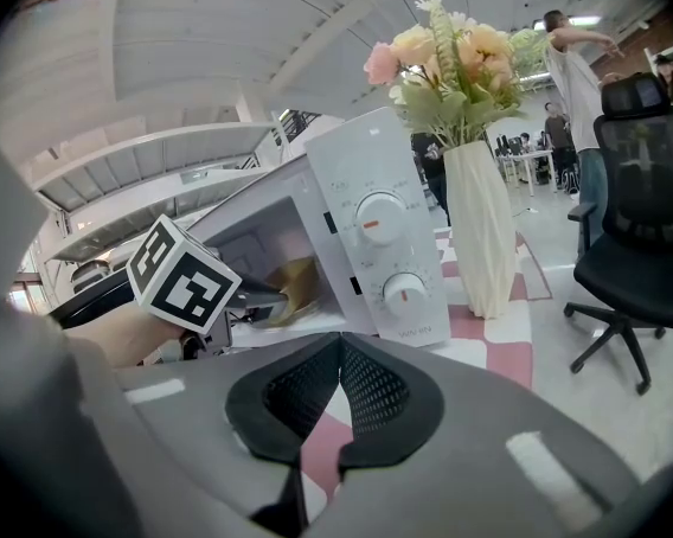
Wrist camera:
3D dist the surface at 320,237 to the surface at 245,95: 2.524 m
the surface at 211,288 depth estimate: 0.134 m
more distant of the surface at 482,301 / the surface at 489,159: the surface at 482,301
